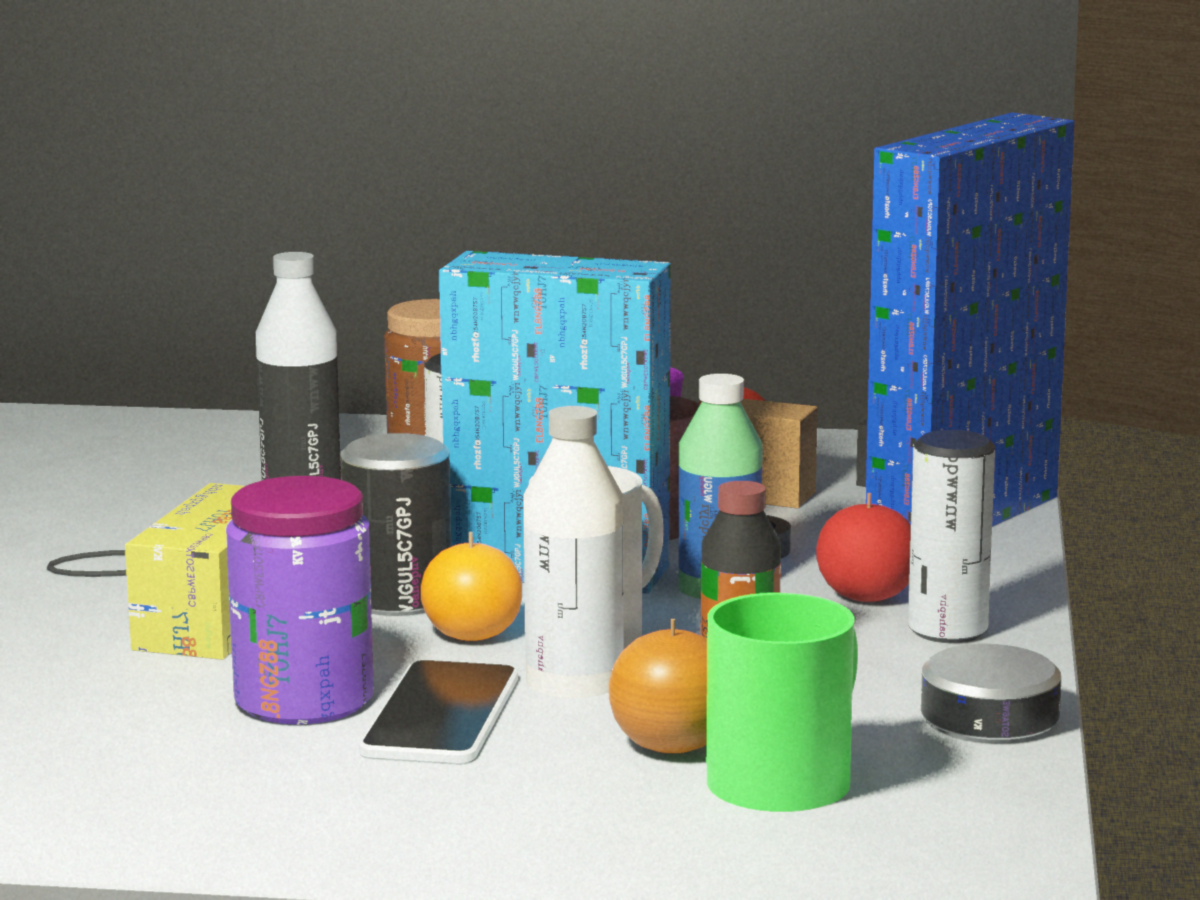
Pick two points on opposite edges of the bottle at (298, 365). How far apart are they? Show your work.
Actual size: about 6.1 cm
Opposite edges: (257, 367), (337, 365)
Apparent size = sqrt((337 - 257)^2 + (367 - 365)^2) = 80 px
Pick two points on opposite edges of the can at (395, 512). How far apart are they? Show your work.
Actual size: about 12.5 cm
Opposite edges: (394, 433), (398, 615)
Apparent size = sqrt((398 - 394)^2 + (615 - 433)^2) = 182 px
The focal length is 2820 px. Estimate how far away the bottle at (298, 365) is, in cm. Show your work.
Depth = focal length * actual size / apparent size = 2820 * 6.1 / 80 = 215.0 cm
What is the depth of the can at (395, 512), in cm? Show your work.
Depth = focal length * actual size / apparent size = 2820 * 12.5 / 182 = 193.7 cm
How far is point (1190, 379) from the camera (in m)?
4.665
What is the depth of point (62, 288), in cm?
253.5
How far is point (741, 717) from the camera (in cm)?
160.0
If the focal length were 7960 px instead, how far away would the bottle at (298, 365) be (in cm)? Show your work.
Depth = focal length * actual size / apparent size = 7960 * 6.1 / 80 = 607.0 cm
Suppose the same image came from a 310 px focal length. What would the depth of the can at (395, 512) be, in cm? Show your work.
Depth = focal length * actual size / apparent size = 310 * 12.5 / 182 = 21.3 cm
